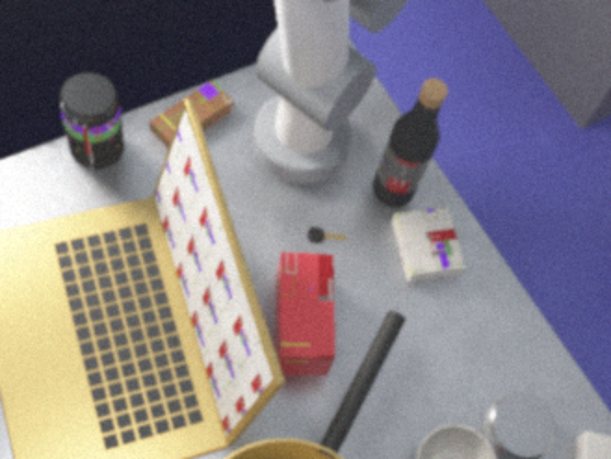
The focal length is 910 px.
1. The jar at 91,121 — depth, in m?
1.100 m
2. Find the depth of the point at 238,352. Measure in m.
0.965 m
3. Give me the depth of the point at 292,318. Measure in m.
1.063 m
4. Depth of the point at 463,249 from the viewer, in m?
1.210 m
